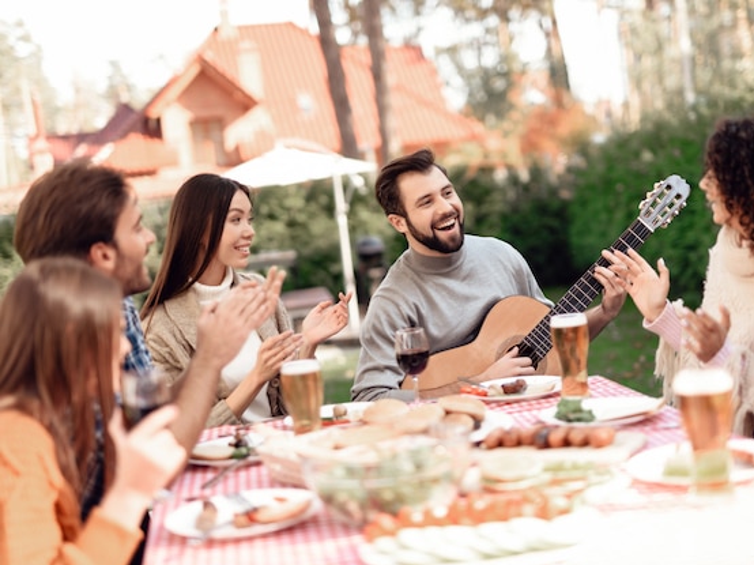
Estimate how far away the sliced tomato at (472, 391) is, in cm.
348.4
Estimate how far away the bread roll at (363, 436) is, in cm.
249.8
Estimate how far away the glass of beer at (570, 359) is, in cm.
309.8
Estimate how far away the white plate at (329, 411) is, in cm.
333.6
